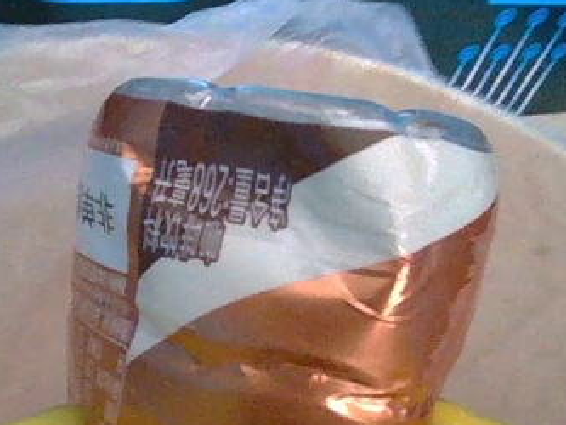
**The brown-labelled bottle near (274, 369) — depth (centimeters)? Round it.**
~7 centimeters.

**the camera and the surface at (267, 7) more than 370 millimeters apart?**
No.

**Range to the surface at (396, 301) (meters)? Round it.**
~0.07 meters.

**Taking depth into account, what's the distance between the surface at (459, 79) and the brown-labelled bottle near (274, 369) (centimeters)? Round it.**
~61 centimeters.

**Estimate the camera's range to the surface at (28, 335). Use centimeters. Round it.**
~23 centimeters.

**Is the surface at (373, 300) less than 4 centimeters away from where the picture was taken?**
No.

